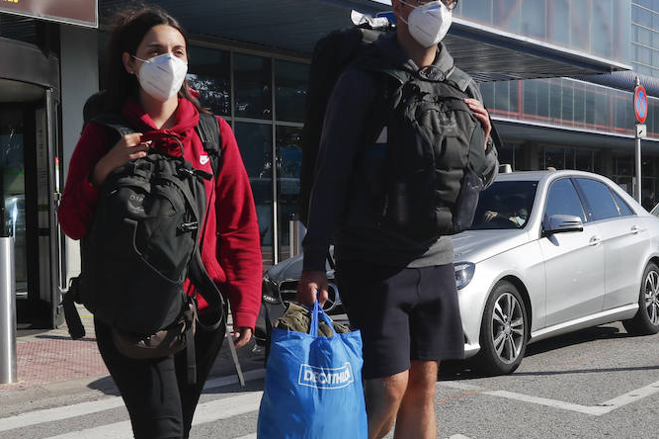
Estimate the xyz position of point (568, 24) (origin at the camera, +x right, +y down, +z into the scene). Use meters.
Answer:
(4.26, -3.47, 19.00)

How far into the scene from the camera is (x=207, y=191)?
3426 mm

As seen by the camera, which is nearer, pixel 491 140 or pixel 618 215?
pixel 491 140

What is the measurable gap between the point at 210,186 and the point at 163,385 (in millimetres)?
647

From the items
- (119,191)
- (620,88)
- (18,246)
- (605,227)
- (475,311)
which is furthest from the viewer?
(620,88)

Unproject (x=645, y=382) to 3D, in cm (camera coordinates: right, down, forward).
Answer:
(225, 116, 746)

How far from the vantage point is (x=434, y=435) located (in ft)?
12.4

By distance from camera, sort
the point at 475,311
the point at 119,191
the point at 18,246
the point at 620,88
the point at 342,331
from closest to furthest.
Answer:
the point at 119,191 → the point at 342,331 → the point at 475,311 → the point at 18,246 → the point at 620,88

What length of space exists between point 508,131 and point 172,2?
14.7 meters

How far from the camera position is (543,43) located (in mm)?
18132

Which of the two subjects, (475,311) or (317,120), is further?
(475,311)

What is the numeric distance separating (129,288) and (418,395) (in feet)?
3.75

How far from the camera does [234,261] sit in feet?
11.8

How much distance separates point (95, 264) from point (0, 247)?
604cm

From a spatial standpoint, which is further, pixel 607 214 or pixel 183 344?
pixel 607 214

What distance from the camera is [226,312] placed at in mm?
3458

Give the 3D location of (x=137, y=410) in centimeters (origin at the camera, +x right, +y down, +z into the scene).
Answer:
(-58, 59, 329)

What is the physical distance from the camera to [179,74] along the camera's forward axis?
3322 mm

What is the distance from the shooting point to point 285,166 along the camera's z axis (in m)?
18.0

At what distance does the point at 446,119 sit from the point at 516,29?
14.5 m

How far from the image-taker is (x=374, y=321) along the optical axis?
3596 mm

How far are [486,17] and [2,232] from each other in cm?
808

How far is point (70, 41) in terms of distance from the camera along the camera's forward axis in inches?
538
